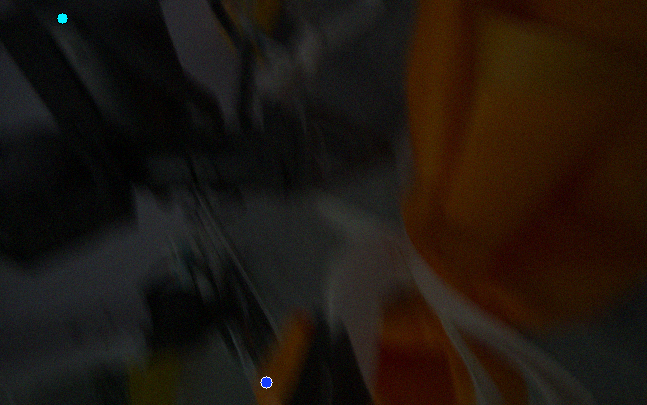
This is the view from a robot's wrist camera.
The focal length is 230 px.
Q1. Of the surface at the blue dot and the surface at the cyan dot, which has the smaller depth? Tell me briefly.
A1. The surface at the cyan dot.

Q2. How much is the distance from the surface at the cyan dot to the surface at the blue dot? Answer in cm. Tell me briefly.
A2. roughly 23.2 centimetres

